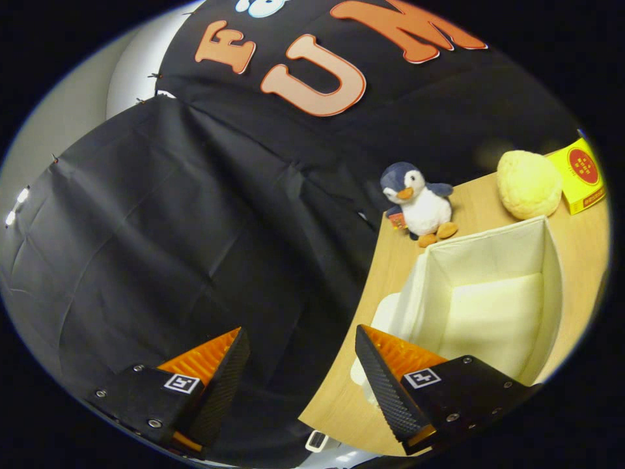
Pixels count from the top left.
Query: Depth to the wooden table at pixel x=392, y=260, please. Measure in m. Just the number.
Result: 0.59
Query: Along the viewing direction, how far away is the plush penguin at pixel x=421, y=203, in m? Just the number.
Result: 0.43
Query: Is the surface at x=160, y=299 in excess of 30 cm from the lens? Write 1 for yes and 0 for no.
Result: 1
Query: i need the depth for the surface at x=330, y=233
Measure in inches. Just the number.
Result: 35
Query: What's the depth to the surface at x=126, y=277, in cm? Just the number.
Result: 48
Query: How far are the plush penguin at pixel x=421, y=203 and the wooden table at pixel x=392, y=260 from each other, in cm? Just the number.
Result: 23
